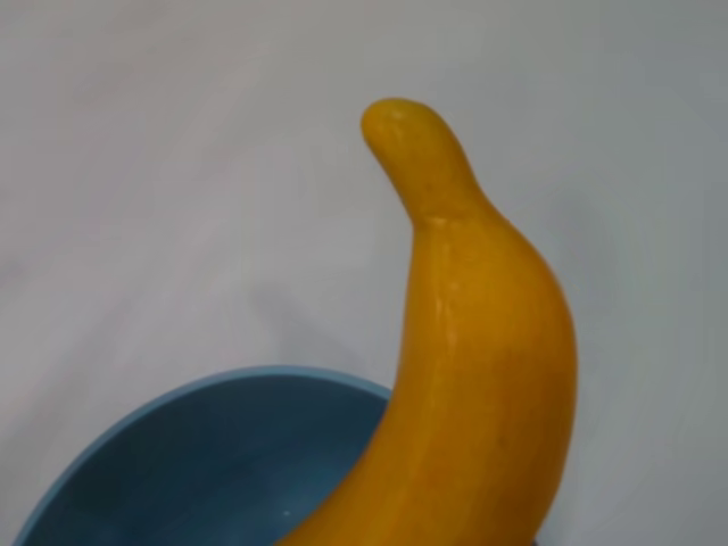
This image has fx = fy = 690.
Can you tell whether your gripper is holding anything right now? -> No, my gripper's fingers aren't clearly visible, so I can't tell whether it is holding anything.
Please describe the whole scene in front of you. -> A yellow banana, possibly a plastic one, is close to the camera and runs off the bottom of the view. Behind it, at the lower left, is part of a round blue bowl. The background is a plain, pale whitish-grey surface.
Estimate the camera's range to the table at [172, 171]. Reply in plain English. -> The table at [172, 171] lies at roughly 366mm from the camera.
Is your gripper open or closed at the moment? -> I can't tell, because the gripper's fingers aren't clearly visible in this view.
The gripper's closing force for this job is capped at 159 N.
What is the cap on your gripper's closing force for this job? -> The closing force is capped at 159 N.
